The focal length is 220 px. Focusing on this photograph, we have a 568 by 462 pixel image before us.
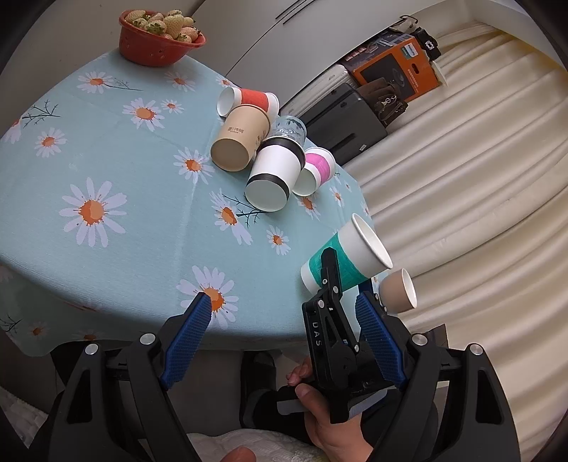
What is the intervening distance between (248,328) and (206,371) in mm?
444

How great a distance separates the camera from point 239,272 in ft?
0.719

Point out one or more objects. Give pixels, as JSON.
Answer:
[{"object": "red strawberry bowl", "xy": [156, 39]}]

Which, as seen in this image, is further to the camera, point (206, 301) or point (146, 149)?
point (146, 149)

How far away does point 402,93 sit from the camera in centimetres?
109.6

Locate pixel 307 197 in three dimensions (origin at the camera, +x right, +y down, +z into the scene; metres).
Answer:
(0.042, -0.076, 0.404)

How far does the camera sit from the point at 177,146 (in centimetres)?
22.5

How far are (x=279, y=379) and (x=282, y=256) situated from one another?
57.9 centimetres

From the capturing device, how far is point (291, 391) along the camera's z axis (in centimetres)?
21.7

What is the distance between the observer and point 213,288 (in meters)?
0.189

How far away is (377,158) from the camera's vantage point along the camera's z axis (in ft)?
4.026

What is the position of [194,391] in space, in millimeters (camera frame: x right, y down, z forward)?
(-238, 404, 438)

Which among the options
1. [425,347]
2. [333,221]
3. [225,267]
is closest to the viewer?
[425,347]

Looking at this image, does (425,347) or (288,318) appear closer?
(425,347)

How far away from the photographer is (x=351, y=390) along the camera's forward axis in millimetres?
142

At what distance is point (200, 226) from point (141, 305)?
9.9 cm

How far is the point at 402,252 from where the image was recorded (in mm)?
955

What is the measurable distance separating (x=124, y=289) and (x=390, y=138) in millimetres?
1455
